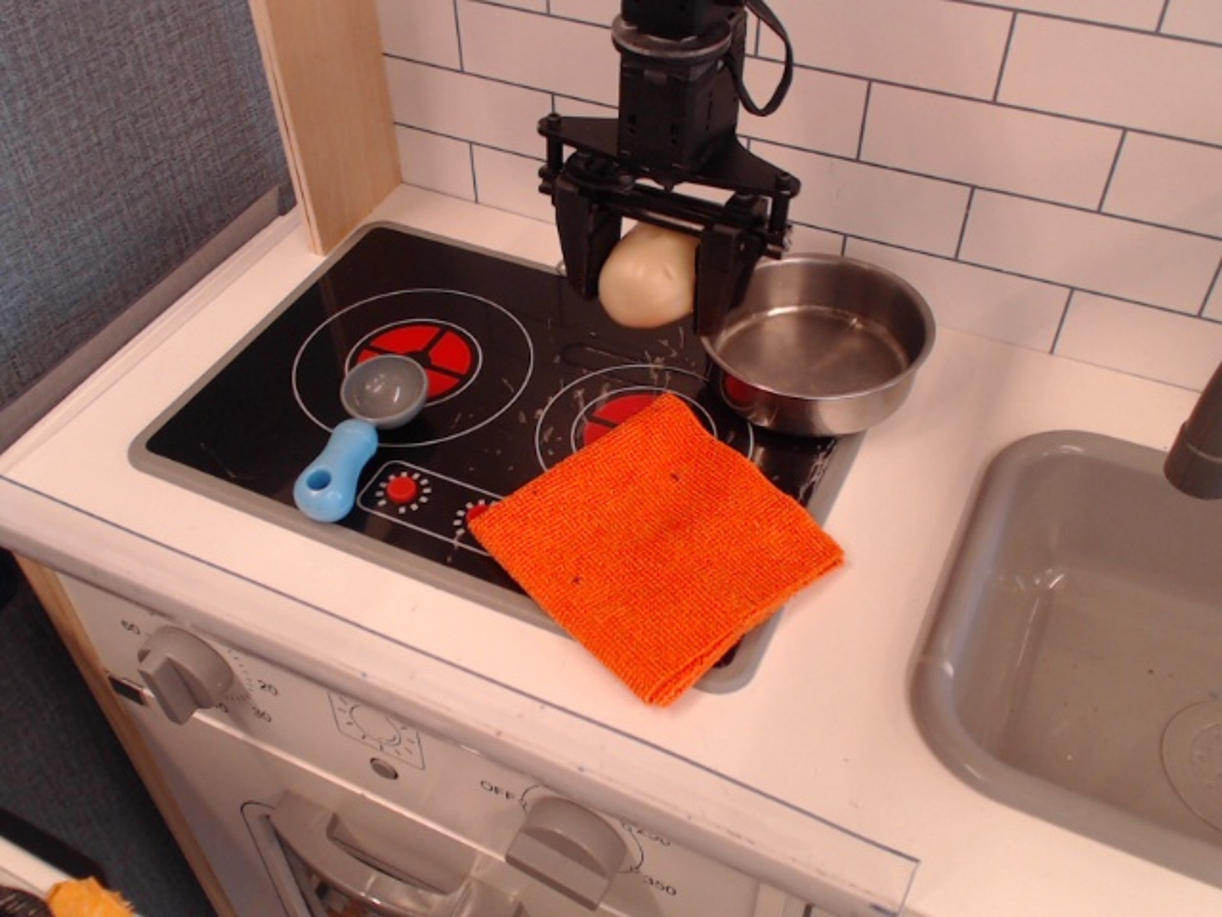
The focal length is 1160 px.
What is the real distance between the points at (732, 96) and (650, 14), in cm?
5.6
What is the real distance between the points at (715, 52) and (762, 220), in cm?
6.6
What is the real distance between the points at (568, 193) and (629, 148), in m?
0.033
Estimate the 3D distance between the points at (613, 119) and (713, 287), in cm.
7.4
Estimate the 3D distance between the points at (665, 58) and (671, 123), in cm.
2.7
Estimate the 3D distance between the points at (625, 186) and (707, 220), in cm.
3.6
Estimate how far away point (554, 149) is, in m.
0.437
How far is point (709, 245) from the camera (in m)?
0.414
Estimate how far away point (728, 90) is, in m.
0.414
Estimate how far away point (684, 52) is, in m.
0.373
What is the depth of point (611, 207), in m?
0.437
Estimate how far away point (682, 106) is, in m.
0.389
